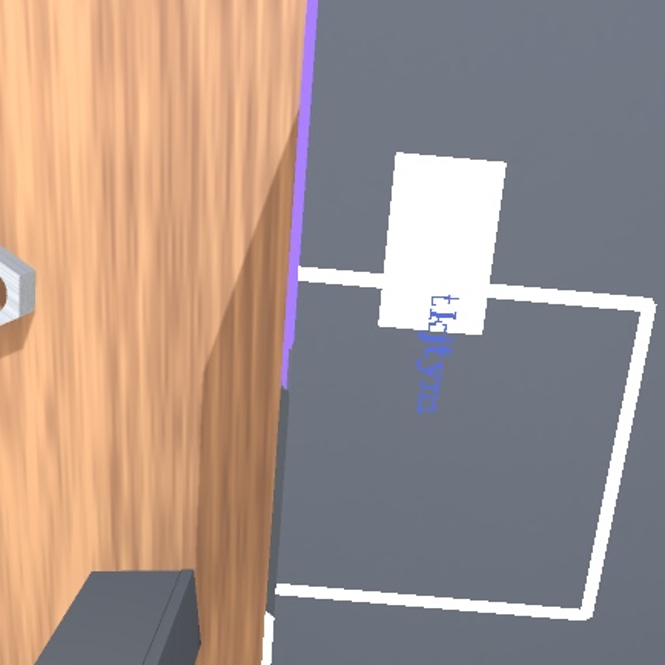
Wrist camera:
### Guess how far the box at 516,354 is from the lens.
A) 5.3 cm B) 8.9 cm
A

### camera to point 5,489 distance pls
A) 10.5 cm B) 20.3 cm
A

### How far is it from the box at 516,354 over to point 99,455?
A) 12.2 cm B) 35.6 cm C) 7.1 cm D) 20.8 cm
C

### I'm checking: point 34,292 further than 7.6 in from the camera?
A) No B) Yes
A

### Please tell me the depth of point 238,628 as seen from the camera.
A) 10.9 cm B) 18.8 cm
A

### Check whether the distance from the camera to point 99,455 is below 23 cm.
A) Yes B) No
A

